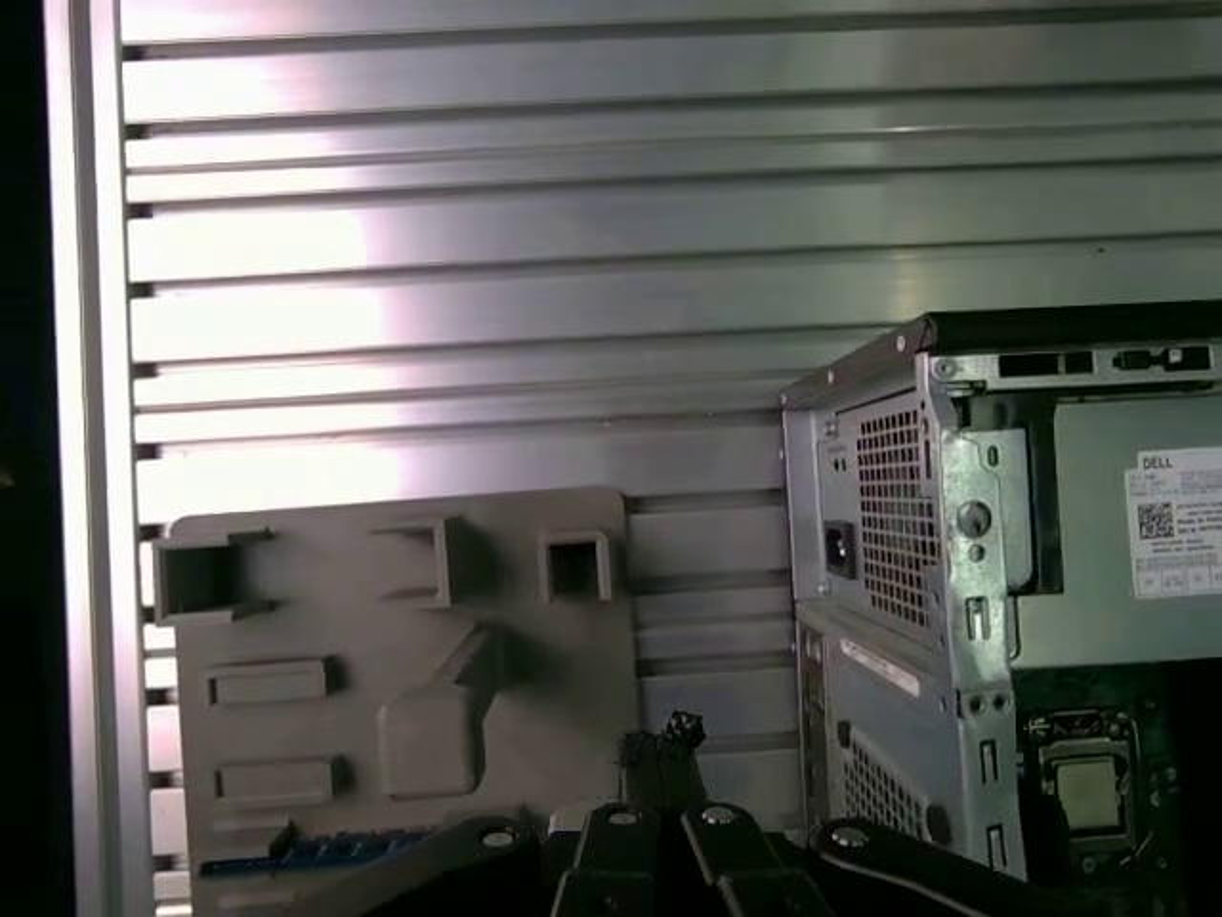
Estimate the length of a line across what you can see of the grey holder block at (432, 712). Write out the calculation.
True size ≈ 3.2 cm
Edges: (379, 712), (485, 712)
Size in pixels = 485 - 379 = 106 px
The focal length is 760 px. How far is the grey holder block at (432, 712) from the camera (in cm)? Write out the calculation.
Depth = focal length × true size / size in pixels = 760 × 3.2 / 106 = 22.9 cm
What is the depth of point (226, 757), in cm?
35.5
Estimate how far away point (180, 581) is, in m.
0.331
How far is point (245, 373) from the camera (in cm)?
36.9
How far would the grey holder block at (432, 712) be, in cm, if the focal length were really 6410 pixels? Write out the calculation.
Depth = focal length × true size / size in pixels = 6410 × 3.2 / 106 = 193.5 cm
